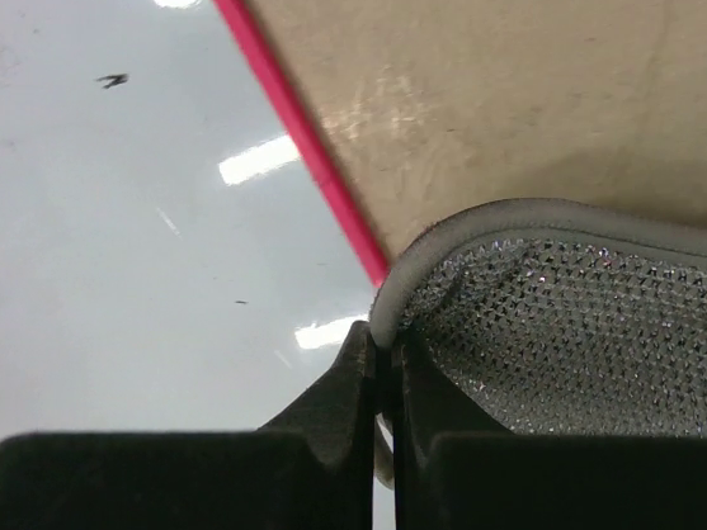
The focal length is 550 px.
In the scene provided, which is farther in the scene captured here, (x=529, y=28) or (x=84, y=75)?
(x=84, y=75)

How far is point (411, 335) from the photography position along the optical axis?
126 mm

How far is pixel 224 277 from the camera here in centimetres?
18.4

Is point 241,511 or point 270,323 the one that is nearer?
point 241,511

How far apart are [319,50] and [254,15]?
2.0 cm

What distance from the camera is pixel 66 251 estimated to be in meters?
0.209

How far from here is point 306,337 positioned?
180mm

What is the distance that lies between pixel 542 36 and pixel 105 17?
0.406 ft

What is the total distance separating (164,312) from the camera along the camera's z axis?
201 millimetres

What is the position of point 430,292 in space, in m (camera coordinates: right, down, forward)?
(0.017, 0.006, 0.122)

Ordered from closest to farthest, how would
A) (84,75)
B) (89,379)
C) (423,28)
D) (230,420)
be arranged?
1. (423,28)
2. (84,75)
3. (230,420)
4. (89,379)

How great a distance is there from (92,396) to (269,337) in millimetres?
100

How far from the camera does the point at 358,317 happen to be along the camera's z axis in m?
0.170

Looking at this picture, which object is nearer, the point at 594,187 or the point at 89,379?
the point at 594,187

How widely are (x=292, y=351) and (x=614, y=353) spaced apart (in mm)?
105

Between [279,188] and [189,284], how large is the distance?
0.053 meters

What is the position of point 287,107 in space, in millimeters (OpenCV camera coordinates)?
(-18, -43, 153)

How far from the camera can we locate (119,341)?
21.6 centimetres

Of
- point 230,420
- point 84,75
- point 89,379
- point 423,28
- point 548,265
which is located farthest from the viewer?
point 89,379

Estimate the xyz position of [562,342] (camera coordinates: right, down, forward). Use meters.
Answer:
(0.045, 0.017, 0.115)

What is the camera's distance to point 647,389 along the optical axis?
11.4 cm

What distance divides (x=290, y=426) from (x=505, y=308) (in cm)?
5.8

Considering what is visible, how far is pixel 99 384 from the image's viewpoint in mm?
231
